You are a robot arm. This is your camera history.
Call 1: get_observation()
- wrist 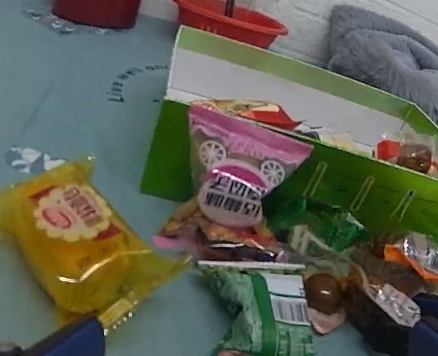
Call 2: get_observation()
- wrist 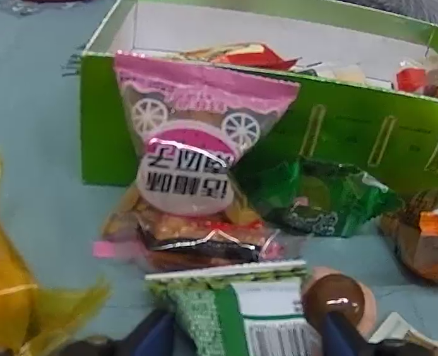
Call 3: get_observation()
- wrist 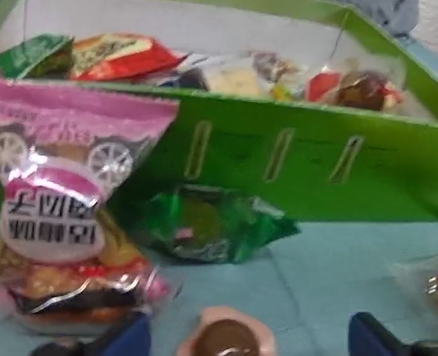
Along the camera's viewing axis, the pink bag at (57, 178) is 15.2 cm out.
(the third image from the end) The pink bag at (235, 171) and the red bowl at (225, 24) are 41.4 cm apart.
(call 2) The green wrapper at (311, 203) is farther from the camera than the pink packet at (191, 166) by 3.1 cm.
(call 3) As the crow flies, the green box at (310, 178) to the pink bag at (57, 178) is 12.1 cm.
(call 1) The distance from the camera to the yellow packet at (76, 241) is 19.0 cm.
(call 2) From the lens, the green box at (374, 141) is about 22.4 cm away.
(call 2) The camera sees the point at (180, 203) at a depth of 18.3 cm.
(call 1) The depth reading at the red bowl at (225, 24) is 62.2 cm.
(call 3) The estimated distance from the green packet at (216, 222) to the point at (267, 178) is 3.8 cm.
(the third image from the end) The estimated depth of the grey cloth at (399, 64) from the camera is 66.2 cm.
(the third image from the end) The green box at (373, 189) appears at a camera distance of 31.2 cm.
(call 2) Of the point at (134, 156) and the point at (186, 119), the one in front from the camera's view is the point at (186, 119).
